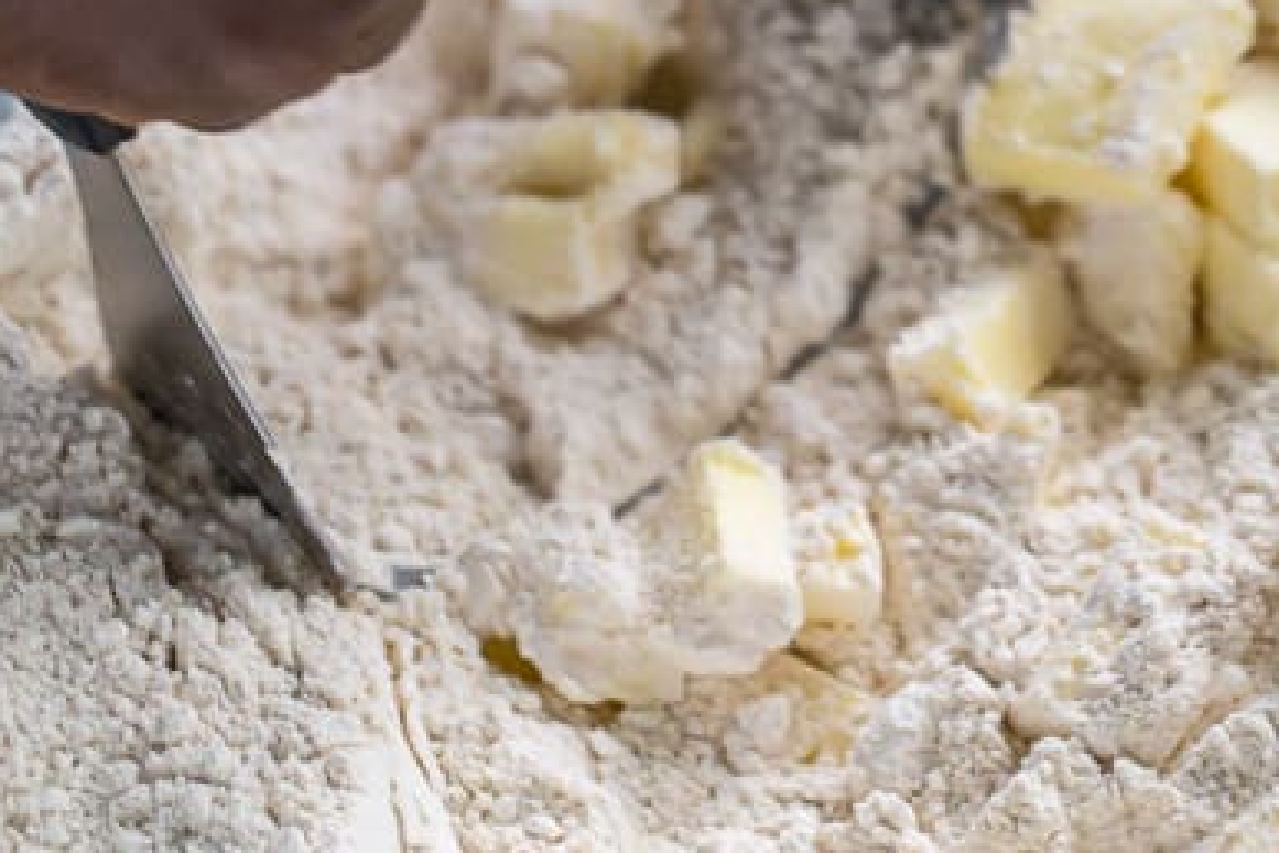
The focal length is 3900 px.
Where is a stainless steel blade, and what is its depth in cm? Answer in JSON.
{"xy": [180, 352], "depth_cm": 41.4}
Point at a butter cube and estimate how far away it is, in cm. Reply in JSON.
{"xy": [1105, 87], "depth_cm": 44.3}
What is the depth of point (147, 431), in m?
0.423
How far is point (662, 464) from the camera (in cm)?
43.8
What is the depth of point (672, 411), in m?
0.439
